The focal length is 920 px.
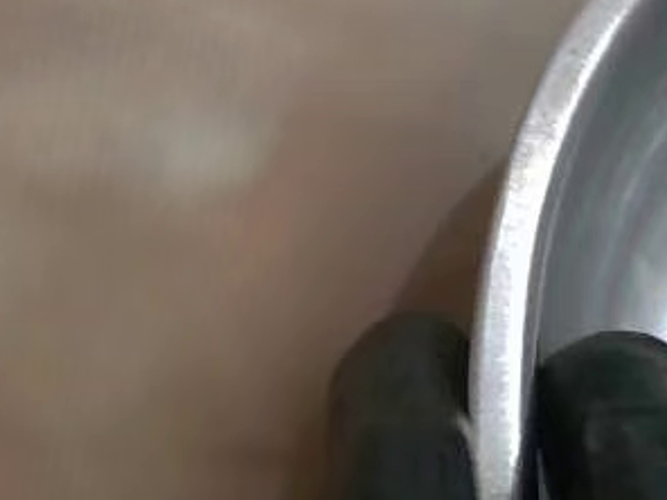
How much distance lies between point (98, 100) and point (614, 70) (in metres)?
0.065

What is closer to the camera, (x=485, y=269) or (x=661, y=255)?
(x=485, y=269)

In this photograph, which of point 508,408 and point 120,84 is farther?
point 120,84

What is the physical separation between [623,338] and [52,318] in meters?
0.064

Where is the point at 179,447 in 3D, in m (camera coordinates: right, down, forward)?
(-0.017, 0.023, 0.106)

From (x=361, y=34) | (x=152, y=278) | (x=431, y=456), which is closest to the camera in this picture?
(x=431, y=456)

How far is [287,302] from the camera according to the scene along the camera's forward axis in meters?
0.116

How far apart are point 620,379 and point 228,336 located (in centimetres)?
5.2

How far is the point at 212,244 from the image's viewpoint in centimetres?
11.8

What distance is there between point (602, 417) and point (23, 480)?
6.3 cm

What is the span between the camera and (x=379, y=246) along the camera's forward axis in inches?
4.79

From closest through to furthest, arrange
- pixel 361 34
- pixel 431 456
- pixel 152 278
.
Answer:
pixel 431 456 < pixel 152 278 < pixel 361 34

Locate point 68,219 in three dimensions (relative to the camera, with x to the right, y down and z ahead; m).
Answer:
(-0.031, -0.003, 0.115)

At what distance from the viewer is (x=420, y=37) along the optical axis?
5.40 inches

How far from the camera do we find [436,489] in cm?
6.5

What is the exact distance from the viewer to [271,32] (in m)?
0.133

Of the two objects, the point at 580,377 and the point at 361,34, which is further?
the point at 361,34

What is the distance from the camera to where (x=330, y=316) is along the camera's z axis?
0.381 ft

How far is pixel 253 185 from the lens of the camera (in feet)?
0.401

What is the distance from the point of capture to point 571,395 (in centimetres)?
7.7

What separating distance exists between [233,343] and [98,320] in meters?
0.016

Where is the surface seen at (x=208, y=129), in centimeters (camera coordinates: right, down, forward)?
(-1.6, -1.5, 12.5)

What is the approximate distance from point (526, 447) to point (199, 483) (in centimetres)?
4.3
